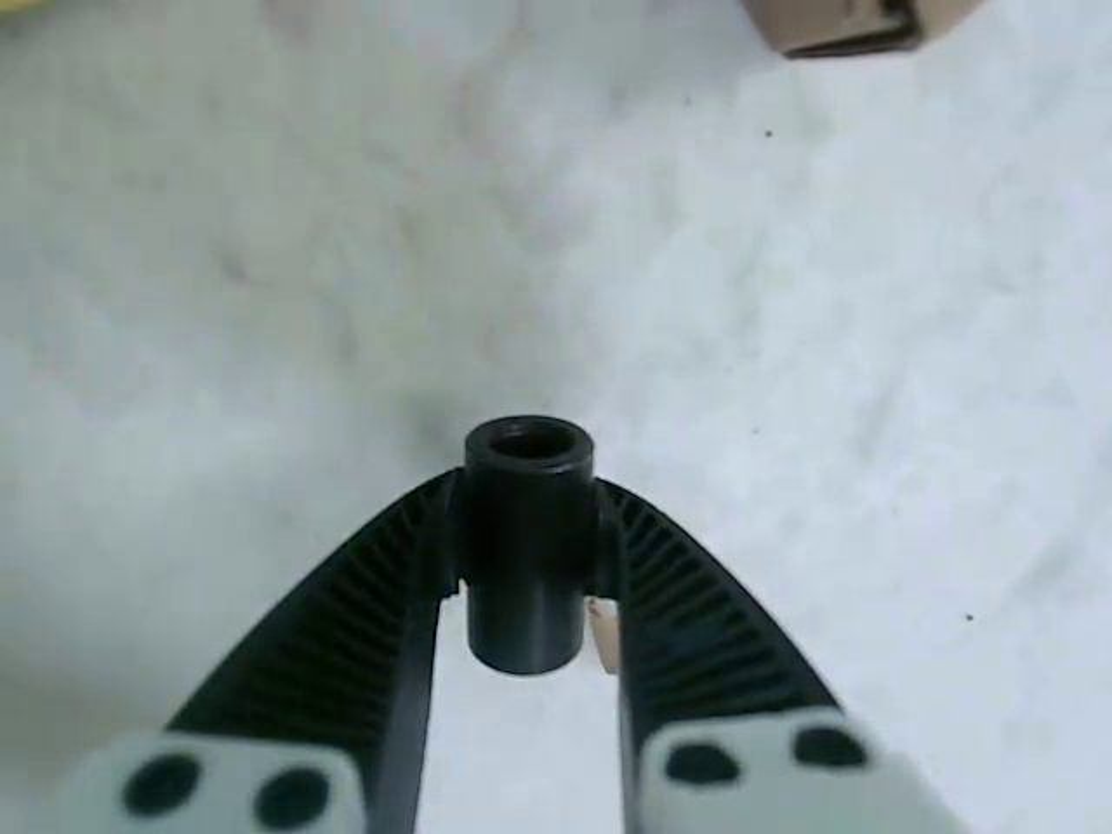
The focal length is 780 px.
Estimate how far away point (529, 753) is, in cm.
17.1
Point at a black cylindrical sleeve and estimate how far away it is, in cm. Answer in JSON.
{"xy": [525, 567], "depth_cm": 12.2}
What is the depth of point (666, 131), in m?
0.14
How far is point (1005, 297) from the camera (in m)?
0.15
